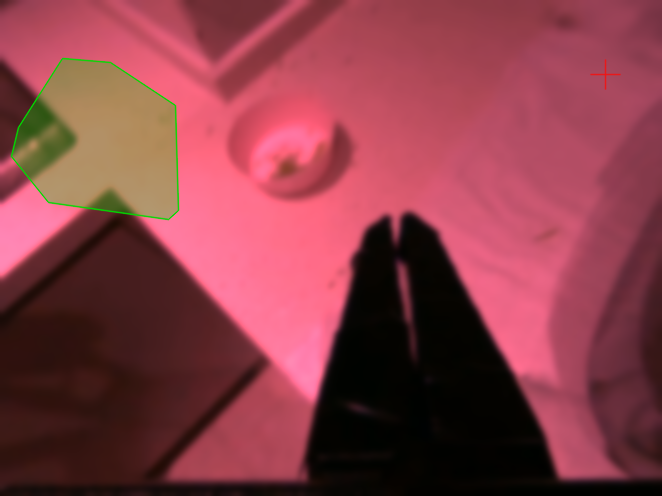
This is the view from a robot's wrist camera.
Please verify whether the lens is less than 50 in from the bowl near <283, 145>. yep
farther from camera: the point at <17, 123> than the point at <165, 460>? nope
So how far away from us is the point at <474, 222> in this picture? 17.0 in
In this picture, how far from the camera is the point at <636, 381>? 8.9 in
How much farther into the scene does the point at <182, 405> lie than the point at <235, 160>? 20.6 in
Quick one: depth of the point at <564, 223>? 16.1 in
